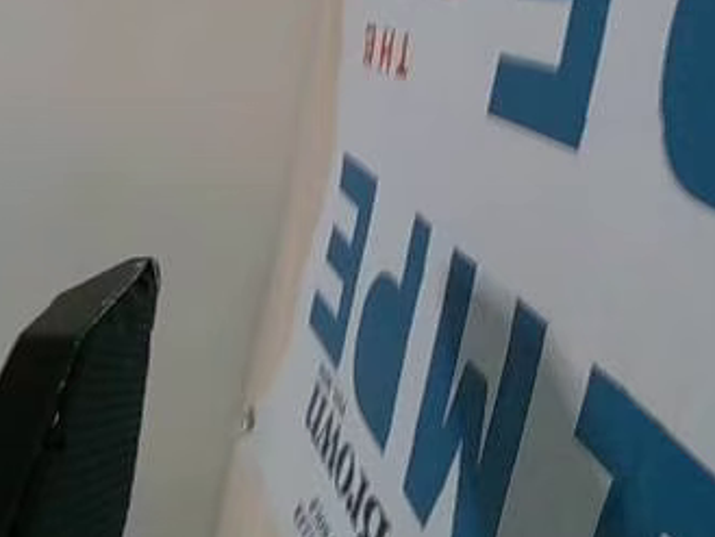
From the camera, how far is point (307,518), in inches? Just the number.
7.5
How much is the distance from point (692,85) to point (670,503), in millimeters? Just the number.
37
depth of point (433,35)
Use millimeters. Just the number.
128
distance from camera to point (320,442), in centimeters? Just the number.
18.2
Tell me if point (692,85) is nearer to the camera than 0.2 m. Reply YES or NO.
YES
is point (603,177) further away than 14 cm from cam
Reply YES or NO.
NO
